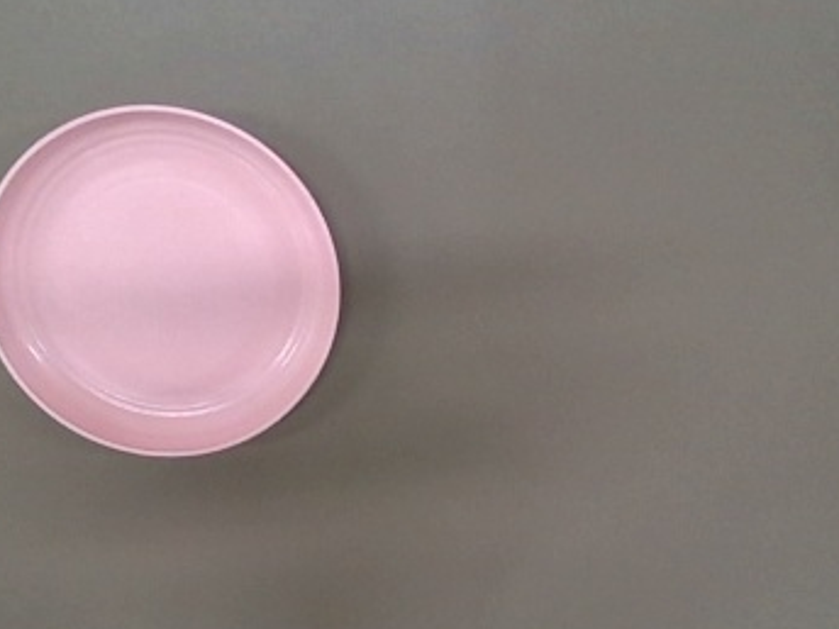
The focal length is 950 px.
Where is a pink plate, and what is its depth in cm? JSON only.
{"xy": [159, 298], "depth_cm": 54.2}
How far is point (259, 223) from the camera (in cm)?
52.8
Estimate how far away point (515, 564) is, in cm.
62.0
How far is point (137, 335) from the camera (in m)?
0.549
